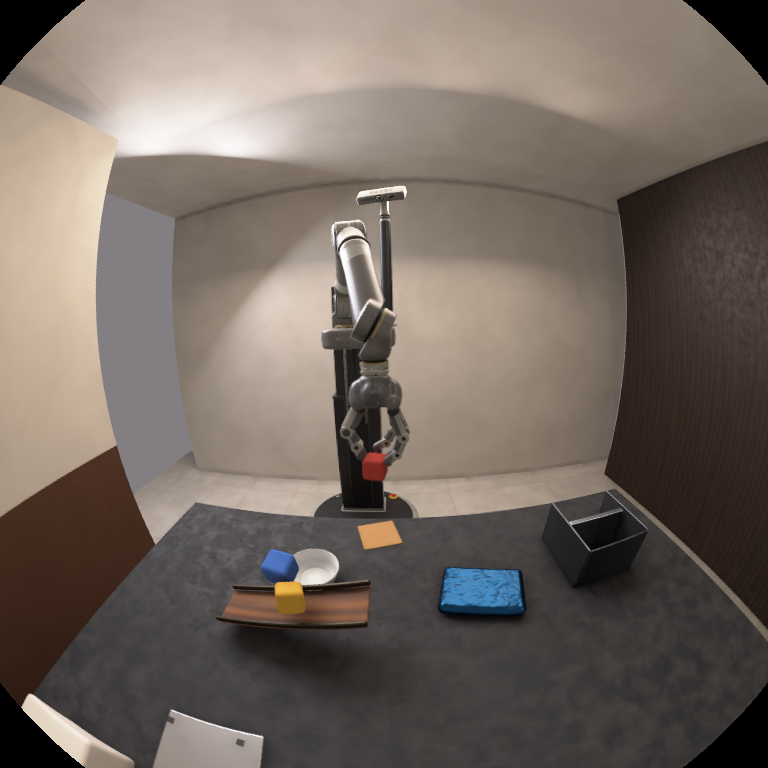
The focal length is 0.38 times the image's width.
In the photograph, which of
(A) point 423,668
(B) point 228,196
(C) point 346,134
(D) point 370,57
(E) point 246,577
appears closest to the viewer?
(A) point 423,668

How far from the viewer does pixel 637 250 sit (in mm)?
1449

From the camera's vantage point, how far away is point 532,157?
50.57 inches

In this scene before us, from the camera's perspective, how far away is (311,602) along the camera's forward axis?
408 mm

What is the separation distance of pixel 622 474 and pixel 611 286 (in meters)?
1.589

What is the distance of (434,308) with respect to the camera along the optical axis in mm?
2006

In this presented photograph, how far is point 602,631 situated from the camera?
30.3 cm

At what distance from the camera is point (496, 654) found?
1.090 ft

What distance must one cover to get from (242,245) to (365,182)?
3.447ft

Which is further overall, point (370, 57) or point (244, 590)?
point (370, 57)

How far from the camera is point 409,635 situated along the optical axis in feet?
1.317

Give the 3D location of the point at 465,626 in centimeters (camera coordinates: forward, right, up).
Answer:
(40.9, 15.5, -46.1)

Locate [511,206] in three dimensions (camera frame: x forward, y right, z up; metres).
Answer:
(1.813, 0.976, 1.358)

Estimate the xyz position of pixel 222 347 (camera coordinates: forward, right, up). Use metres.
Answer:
(2.092, -1.292, 0.292)

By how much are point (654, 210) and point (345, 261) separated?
2.235m

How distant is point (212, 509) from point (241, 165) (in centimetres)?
190.2

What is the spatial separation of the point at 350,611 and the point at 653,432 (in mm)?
2256

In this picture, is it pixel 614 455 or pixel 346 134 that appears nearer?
pixel 346 134

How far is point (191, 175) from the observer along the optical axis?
1272 mm

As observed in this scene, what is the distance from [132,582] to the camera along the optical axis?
40.5 cm

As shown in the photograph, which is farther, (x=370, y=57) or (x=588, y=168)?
(x=588, y=168)

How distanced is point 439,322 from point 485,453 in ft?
3.633

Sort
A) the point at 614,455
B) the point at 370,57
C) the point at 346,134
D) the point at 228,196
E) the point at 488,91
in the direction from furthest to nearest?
the point at 614,455
the point at 228,196
the point at 346,134
the point at 488,91
the point at 370,57
